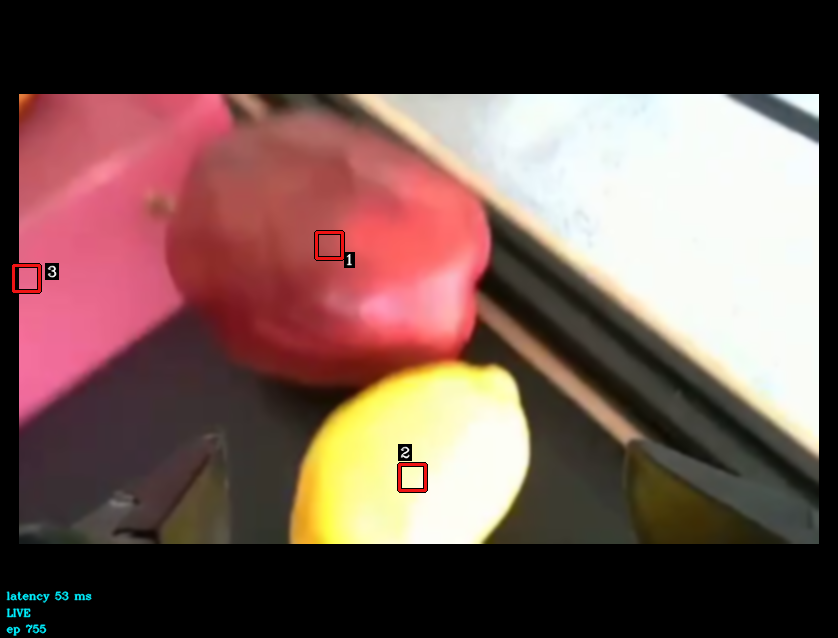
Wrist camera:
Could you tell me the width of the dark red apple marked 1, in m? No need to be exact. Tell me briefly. Best guess: 0.09 metres.
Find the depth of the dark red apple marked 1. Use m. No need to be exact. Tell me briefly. 0.13 metres, roughly.
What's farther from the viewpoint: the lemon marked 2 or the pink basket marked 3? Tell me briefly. the pink basket
